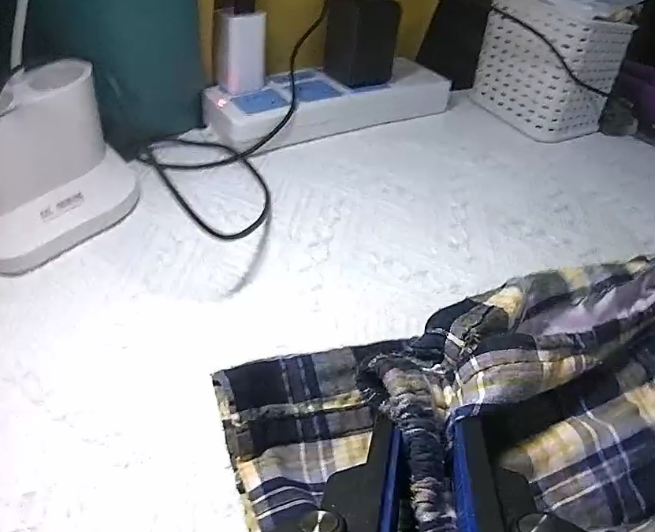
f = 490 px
The depth offset of the surface at column 185, row 199 relative to the surface at column 542, row 526 is 208 millimetres.
The distance from the surface at column 542, row 526 to the surface at column 468, row 7 is 404 millimetres.
The distance between the lens and the surface at column 406, row 26 is 373 millimetres.
The actual distance between the surface at column 177, row 88 and the surface at column 290, row 365 is close to 219 millimetres.
The surface at column 290, row 365 lies at roughly 175 millimetres from the camera.
The image puts the surface at column 177, row 88 at a depth of 301 millimetres.
